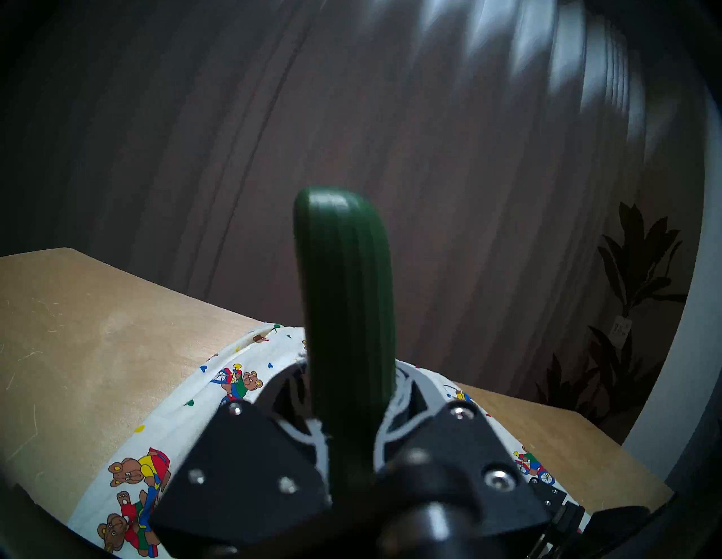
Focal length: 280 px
[request] Of the point at (508,228) and the point at (211,332), which sits deeper in the scene?
a: the point at (508,228) b: the point at (211,332)
[reply] a
[request] Distance from camera to the point at (512,363): does it exceed 60 cm?
a: No b: Yes
[reply] b
[request] Is the point at (330,396) nearer the camera than the point at (179,221) is?
a: No b: Yes
[reply] b
[request] The point at (529,312) closer than 70 cm to the lens?
a: No b: Yes
[reply] a
[request] Quick sanity check: the point at (283,275) more than 90 cm out from the camera?
a: No b: Yes
[reply] b
[request] I want to know how far the point at (512,363) is from the point at (330,396).
a: 40 cm b: 76 cm c: 143 cm d: 21 cm
[reply] c
